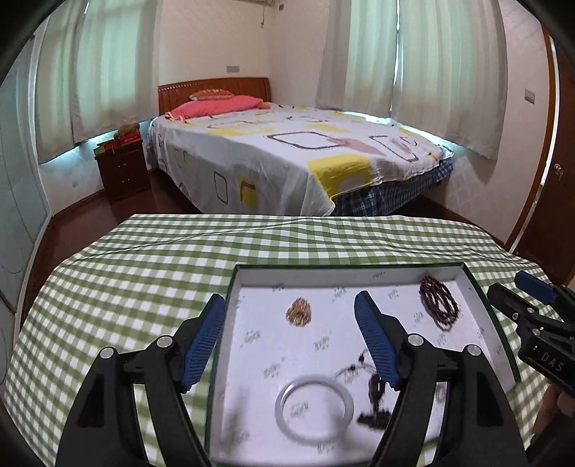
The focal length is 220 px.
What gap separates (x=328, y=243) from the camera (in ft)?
1.17

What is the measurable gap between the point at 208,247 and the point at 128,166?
5.890 feet

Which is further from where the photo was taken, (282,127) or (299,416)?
(282,127)

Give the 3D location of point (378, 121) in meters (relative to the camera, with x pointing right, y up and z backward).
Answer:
(0.714, 0.969, -1.514)

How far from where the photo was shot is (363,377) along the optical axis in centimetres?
17.6

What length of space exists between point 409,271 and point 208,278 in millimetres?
267

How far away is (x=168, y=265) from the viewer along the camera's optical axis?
286mm

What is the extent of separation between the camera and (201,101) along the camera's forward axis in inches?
62.46

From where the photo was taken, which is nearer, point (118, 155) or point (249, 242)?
point (249, 242)

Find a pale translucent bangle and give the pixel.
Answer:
(315, 407)

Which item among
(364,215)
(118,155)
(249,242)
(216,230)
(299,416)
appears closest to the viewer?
(299,416)

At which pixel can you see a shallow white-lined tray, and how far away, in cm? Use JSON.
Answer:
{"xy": [474, 289], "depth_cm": 22.7}

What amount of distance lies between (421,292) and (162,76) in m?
2.53

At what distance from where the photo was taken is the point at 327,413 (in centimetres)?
14.9

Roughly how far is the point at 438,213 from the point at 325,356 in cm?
168.6

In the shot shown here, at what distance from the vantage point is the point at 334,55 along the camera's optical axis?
4.666 feet

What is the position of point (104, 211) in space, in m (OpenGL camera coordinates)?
(-1.581, 0.247, -1.364)

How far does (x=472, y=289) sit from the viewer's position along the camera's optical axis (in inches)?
9.16

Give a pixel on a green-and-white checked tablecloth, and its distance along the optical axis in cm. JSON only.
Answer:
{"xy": [143, 280], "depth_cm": 26.0}

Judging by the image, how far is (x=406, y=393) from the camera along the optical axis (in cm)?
4.9
